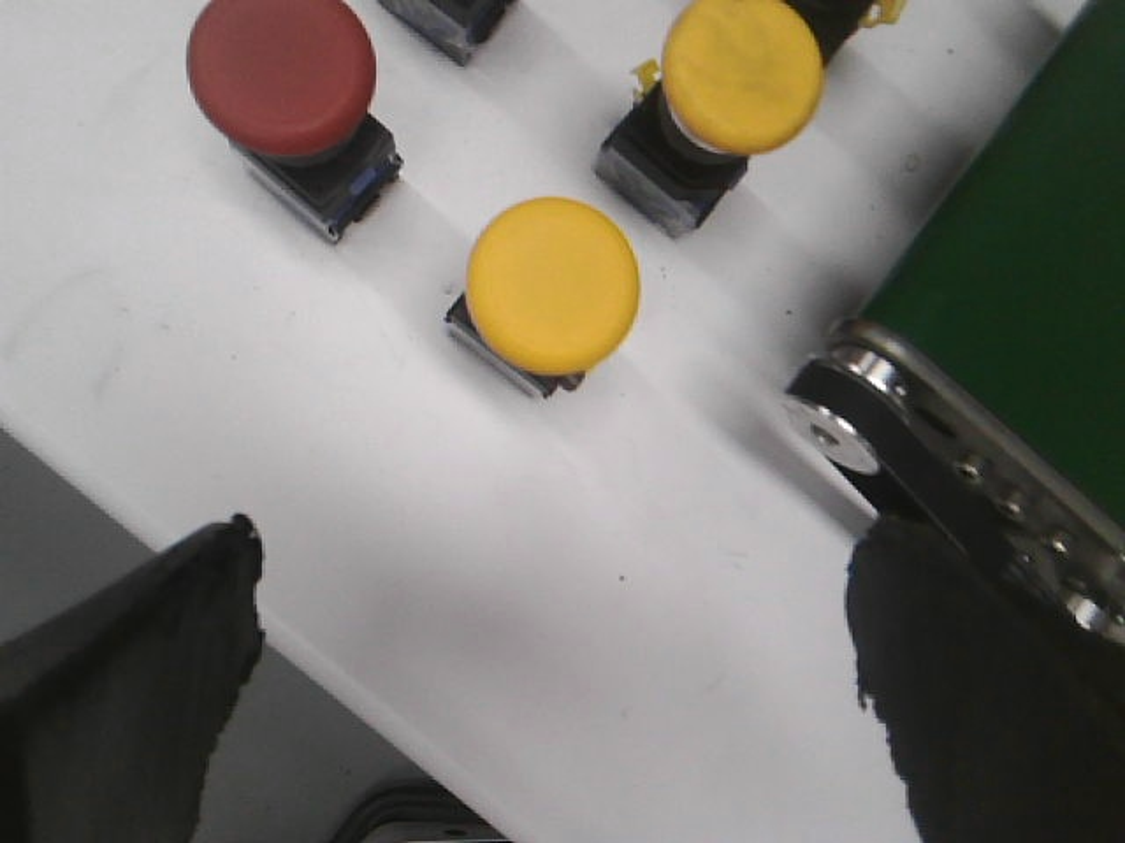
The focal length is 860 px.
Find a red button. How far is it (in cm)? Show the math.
Position in the image: (278, 69)
Opposite edges: (188, 79), (373, 79)
Apparent size = 373 − 188 = 185 px
Actual size ≈ 3.7 cm
Depth = focal length × actual size ÷ apparent size = 860 × 3.7 ÷ 185 = 17.2 cm
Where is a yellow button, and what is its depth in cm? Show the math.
Position in the image: (552, 290)
Opposite edges: (552, 197), (552, 374)
Apparent size = 374 − 197 = 177 px
Actual size ≈ 4.0 cm
Depth = focal length × actual size ÷ apparent size = 860 × 4.0 ÷ 177 = 19.4 cm
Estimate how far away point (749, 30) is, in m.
0.20
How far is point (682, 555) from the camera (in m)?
0.26
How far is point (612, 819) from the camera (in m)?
0.25
